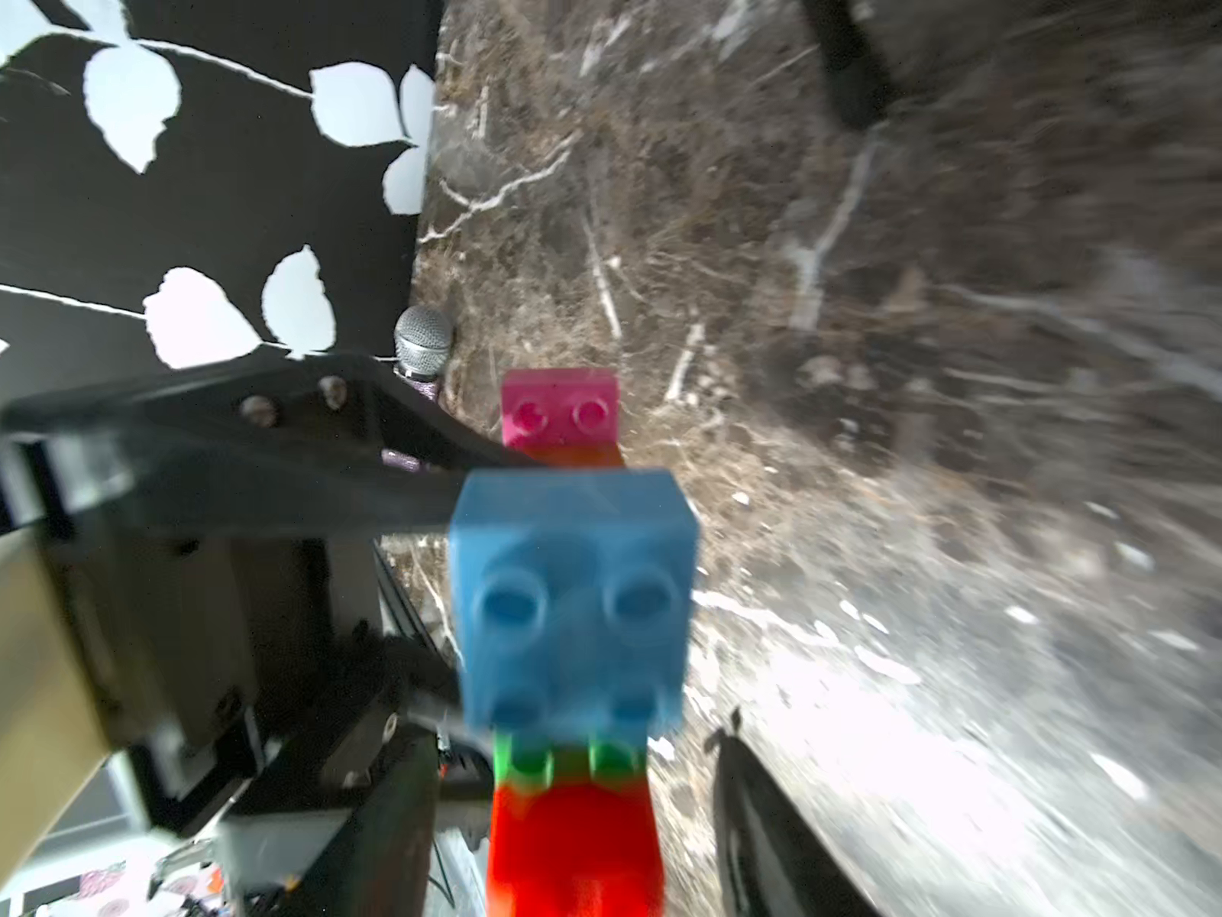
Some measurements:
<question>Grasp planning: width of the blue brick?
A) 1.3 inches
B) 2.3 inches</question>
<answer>A</answer>
